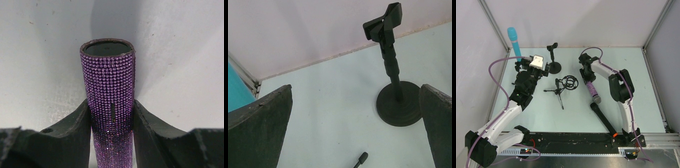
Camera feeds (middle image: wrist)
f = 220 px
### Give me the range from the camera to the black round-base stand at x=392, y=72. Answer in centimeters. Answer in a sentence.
The camera is 39.5 cm from the black round-base stand at x=392, y=72.

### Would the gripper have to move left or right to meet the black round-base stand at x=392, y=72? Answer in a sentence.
That's right.

